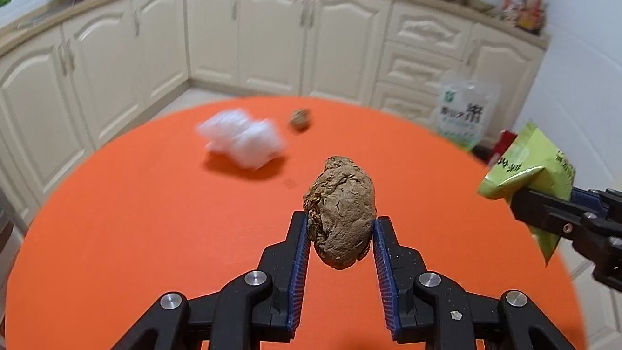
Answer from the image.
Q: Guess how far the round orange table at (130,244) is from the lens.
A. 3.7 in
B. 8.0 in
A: B
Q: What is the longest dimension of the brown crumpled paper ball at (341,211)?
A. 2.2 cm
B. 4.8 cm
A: B
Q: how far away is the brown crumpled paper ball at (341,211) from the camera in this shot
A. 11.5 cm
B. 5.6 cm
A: A
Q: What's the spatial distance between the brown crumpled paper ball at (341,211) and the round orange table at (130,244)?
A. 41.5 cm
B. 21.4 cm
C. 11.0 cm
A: B
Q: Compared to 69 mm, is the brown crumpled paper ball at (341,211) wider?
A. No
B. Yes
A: A
